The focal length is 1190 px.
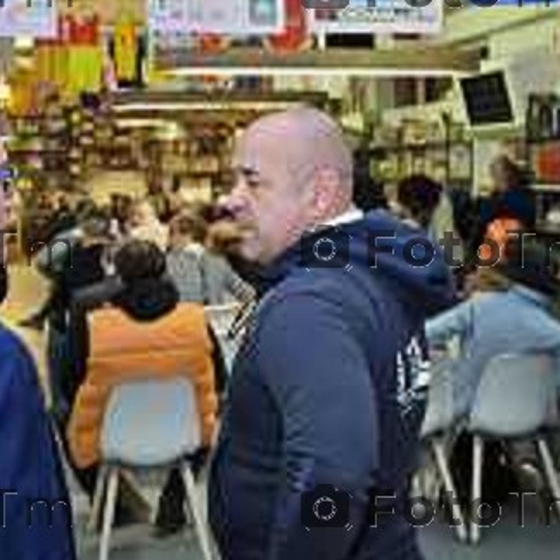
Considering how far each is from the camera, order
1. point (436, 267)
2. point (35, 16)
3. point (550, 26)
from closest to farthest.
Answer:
point (436, 267) < point (35, 16) < point (550, 26)

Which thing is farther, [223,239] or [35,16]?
[223,239]

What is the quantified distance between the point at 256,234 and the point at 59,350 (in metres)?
4.10

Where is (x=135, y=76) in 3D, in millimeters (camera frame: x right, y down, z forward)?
(-1083, -1525, 8878)

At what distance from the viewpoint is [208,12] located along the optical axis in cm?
465

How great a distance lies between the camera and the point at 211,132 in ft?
60.6

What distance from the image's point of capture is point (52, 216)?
43.3 ft

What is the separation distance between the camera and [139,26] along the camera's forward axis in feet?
29.4

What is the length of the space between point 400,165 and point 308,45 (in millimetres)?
4585

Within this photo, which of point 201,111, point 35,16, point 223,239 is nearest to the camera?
point 35,16

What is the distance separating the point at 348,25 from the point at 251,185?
2914mm

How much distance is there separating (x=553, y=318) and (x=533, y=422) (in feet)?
1.52

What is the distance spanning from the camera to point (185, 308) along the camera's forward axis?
4946 millimetres

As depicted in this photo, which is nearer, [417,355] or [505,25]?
[417,355]

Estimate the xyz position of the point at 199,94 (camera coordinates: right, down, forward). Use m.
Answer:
(-0.84, -1.95, 12.42)

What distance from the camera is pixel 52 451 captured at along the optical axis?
177 centimetres

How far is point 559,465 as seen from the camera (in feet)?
20.4

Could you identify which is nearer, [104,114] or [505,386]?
[505,386]

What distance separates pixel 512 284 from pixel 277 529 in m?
3.49

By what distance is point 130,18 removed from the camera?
9.36 m

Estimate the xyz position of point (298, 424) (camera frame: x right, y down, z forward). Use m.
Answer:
(0.03, 0.22, 1.82)

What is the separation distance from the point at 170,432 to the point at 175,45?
4.79 meters

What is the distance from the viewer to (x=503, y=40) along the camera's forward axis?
10991 millimetres
